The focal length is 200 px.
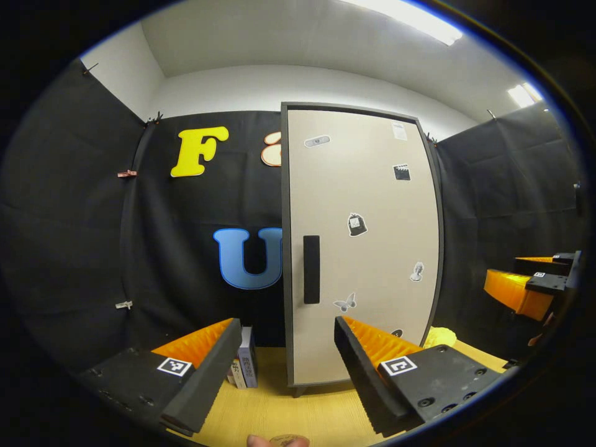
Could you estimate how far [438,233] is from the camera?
37.5 centimetres

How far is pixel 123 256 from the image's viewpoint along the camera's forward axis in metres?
0.643

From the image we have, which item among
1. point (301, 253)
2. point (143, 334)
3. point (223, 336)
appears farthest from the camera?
point (143, 334)

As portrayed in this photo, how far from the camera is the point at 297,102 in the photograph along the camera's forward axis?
425 millimetres

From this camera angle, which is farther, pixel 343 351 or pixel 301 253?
pixel 301 253

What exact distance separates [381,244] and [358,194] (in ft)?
0.409

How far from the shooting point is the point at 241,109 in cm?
90.3

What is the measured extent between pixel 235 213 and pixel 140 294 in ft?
2.216

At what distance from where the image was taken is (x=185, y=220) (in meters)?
0.776

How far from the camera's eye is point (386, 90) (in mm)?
952

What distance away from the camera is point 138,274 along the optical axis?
693 millimetres

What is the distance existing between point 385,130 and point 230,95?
1000 millimetres

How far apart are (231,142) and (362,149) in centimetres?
70.7

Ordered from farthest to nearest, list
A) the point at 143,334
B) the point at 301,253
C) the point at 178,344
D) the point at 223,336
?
the point at 143,334 > the point at 301,253 > the point at 223,336 > the point at 178,344

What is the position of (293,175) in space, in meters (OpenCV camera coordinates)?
(-0.007, -0.110, 0.390)

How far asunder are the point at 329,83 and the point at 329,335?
142.0 centimetres

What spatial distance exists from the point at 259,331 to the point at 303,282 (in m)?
0.599

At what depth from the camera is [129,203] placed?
27.22 inches

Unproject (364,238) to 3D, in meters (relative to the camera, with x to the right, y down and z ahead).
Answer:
(0.132, 0.033, 0.379)

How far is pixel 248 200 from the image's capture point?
82.1 centimetres

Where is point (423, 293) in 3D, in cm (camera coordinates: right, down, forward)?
(29.5, 18.1, 36.8)

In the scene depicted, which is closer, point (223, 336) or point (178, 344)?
point (178, 344)
